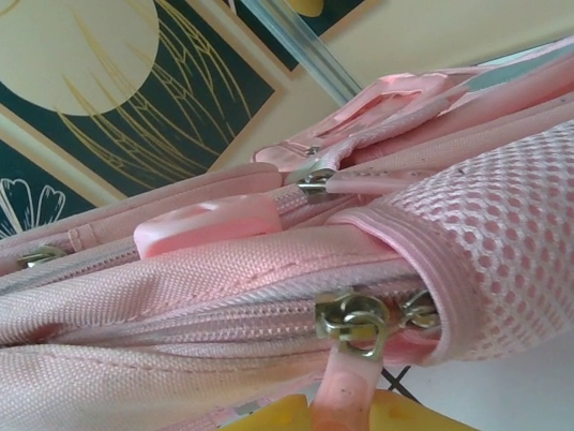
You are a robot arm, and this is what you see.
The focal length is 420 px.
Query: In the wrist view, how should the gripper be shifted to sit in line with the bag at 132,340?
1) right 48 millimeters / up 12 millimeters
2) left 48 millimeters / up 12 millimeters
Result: 2
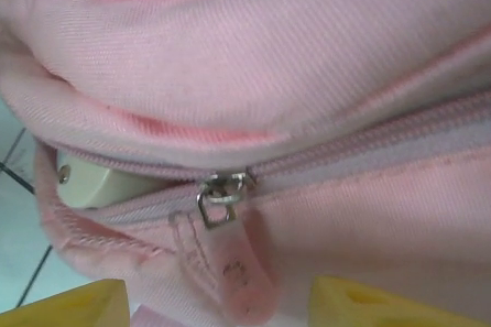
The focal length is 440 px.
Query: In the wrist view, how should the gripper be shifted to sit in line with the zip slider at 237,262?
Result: Right 4 millimeters / up 2 millimeters.
